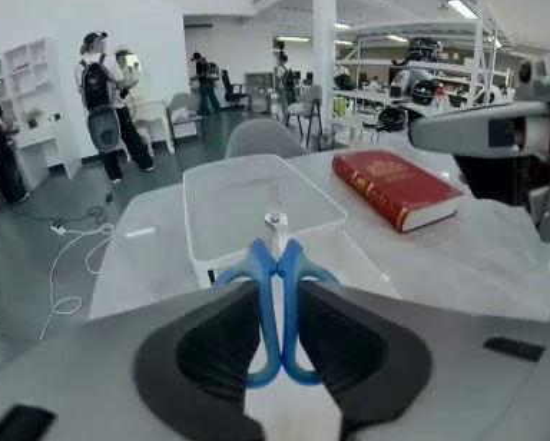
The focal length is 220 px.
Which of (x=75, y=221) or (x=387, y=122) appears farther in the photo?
(x=387, y=122)

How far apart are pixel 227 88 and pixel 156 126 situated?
2.353 m

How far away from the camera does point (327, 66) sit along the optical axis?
240.1cm

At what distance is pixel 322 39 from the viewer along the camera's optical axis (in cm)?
220.2

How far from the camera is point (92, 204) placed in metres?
1.738

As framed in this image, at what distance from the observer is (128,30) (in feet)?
5.846

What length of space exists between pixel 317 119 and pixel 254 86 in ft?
7.713

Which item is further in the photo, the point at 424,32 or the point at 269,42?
the point at 269,42

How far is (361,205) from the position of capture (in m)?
0.439

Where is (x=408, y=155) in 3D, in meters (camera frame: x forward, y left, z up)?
(0.659, -0.470, 0.212)

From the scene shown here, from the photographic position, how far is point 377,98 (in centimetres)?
208.0

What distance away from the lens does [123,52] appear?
1896mm

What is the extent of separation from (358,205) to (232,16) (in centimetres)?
497.2

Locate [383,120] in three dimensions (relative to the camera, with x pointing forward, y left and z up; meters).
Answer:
(2.137, -1.250, 1.099)

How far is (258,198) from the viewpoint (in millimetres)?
318

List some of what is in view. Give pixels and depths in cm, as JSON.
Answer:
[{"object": "box", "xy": [249, 208], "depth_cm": 29.7}]

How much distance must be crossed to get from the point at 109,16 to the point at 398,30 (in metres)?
3.594

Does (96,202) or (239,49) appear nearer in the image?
(96,202)
